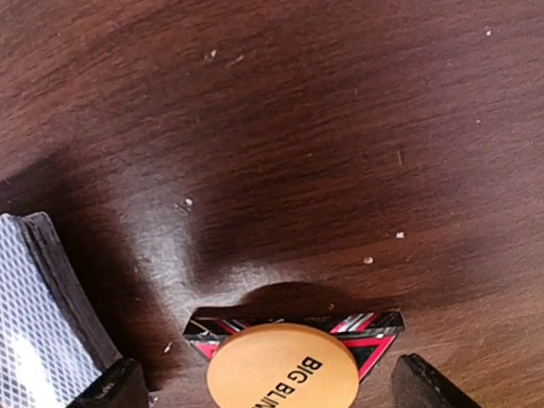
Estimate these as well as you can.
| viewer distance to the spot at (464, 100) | 9.2 centimetres |
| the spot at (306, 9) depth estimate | 8.8 centimetres |
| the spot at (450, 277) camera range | 11.0 centimetres |
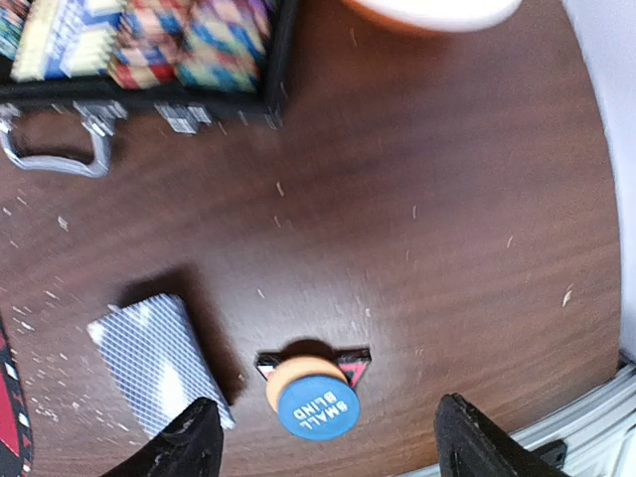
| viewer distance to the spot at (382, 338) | 19.3 centimetres |
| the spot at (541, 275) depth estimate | 19.2 centimetres |
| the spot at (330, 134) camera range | 17.8 centimetres |
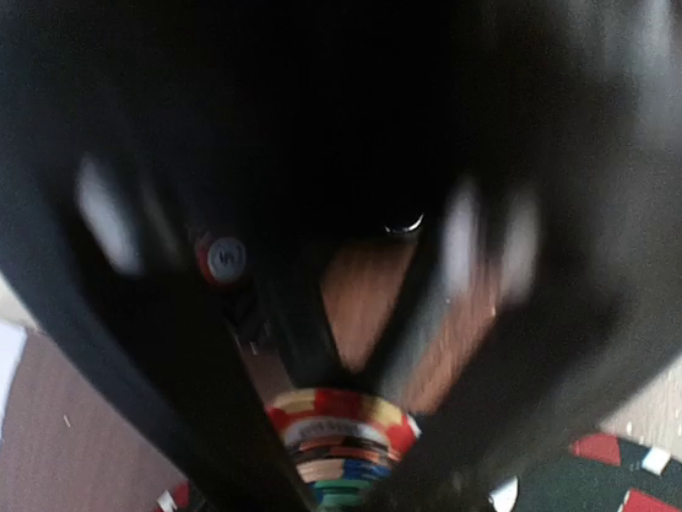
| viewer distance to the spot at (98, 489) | 25.1 centimetres |
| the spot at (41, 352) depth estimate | 34.0 centimetres |
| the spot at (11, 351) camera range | 35.1 centimetres |
